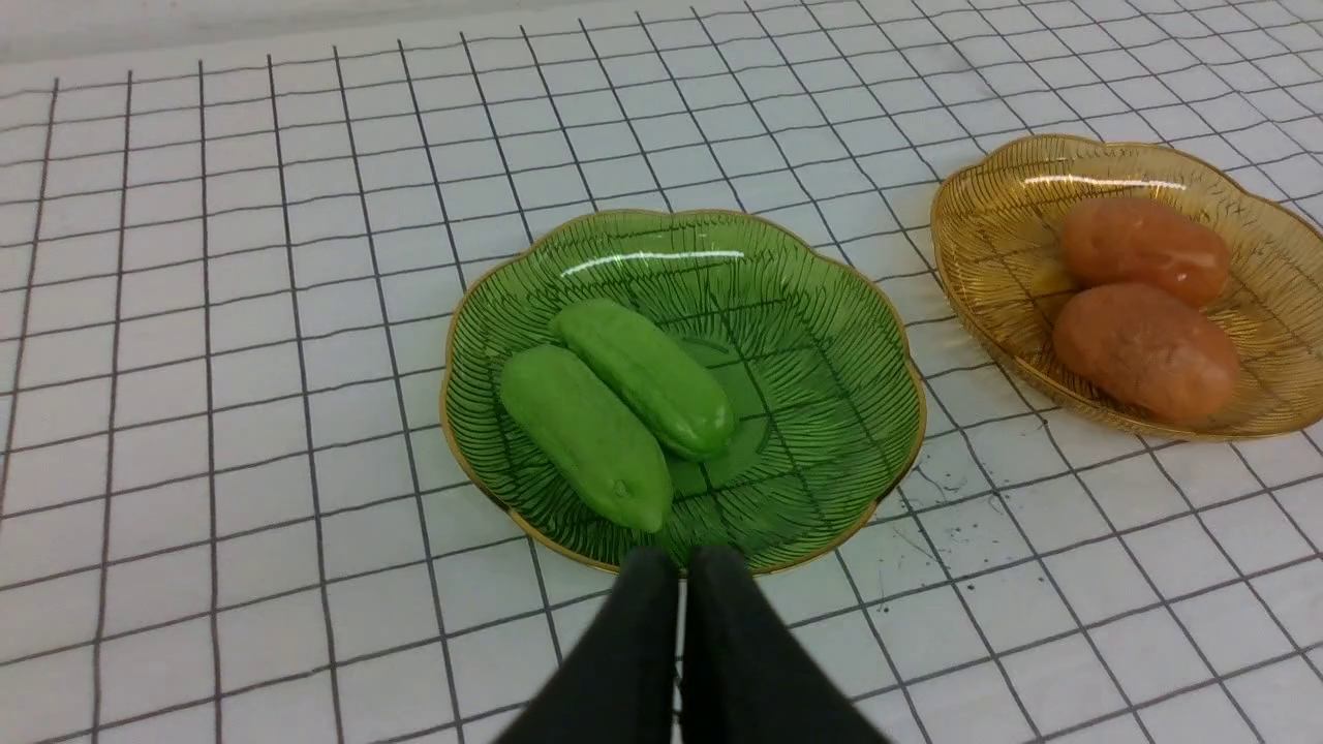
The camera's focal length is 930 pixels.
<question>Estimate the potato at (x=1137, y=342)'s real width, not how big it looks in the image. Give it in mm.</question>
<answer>roughly 62mm</answer>
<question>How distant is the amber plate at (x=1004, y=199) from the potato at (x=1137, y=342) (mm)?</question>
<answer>roughly 155mm</answer>
